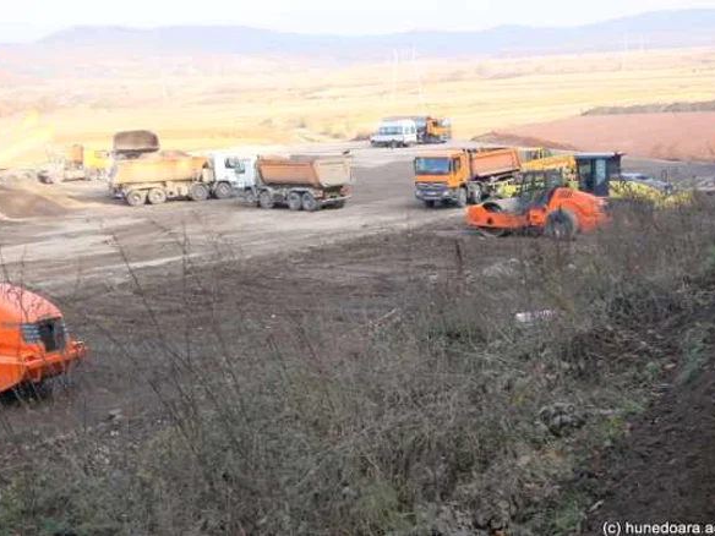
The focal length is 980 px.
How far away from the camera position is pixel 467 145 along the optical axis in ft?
223

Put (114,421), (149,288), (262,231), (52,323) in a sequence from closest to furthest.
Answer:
(114,421) → (52,323) → (149,288) → (262,231)

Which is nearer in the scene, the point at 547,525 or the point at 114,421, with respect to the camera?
the point at 547,525

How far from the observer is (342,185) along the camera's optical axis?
1516 inches

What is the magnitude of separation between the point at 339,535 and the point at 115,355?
909cm

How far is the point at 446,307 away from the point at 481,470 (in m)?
3.50

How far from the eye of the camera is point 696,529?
5154 millimetres

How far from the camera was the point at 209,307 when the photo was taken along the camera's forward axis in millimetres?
6535

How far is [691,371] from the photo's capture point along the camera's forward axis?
775 centimetres

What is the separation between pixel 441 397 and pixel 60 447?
8.63 feet

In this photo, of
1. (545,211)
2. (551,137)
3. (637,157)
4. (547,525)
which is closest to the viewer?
(547,525)

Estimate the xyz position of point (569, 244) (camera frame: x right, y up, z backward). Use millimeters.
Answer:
(2933, 330, -13416)

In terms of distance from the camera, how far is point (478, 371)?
7.90m

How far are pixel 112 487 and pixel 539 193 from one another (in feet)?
70.7

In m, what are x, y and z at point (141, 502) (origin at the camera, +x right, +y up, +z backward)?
(-1.25, -1.35, -5.65)

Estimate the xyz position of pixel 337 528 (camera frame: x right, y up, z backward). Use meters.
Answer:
(-0.11, -1.47, -5.50)

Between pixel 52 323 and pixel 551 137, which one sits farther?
pixel 551 137

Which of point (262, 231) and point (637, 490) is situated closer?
point (637, 490)

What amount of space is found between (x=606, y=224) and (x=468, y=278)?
3.16 meters

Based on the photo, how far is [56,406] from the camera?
28.8ft

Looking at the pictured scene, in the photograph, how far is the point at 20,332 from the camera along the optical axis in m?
11.5

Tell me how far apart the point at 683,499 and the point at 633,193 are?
12.1m

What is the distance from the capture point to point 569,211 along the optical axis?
23875 millimetres
